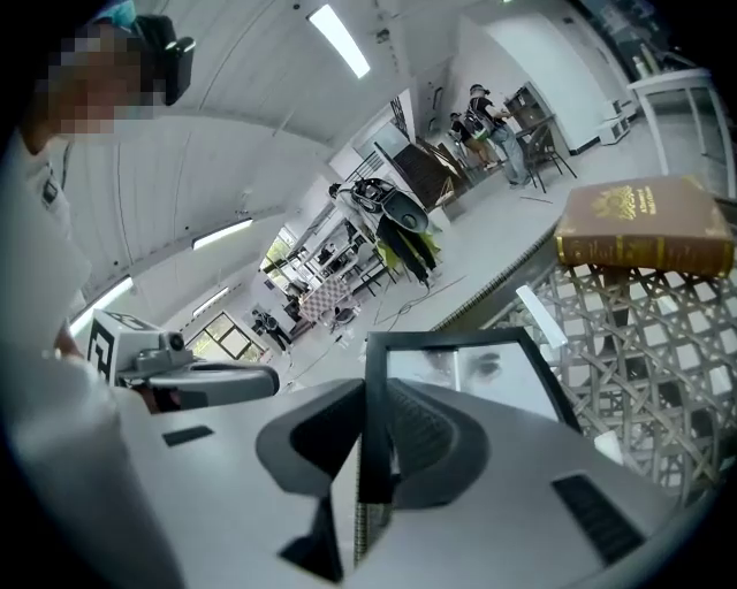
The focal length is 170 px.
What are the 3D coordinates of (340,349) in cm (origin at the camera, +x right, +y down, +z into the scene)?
(-47.4, 76.2, 224.4)

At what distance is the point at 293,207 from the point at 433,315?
161.99 inches

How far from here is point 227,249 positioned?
9.869 feet

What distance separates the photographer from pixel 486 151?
9.401 ft

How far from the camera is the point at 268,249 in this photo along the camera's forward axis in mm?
4653

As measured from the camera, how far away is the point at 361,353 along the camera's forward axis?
1774 mm

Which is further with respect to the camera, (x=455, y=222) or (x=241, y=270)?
(x=241, y=270)

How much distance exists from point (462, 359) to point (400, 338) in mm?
52

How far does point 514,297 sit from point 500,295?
0.93 inches

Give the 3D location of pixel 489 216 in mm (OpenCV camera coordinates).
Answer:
(1545, -1027, 1989)

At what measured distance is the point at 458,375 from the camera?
0.116 metres

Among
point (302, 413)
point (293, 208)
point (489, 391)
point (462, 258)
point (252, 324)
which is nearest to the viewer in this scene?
point (302, 413)

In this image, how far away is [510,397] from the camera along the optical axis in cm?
10.2

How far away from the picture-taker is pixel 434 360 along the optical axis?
124 mm

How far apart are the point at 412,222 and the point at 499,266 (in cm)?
79.7

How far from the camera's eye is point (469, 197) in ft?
9.107

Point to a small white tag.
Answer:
(541, 318)

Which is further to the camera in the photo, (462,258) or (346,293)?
(346,293)
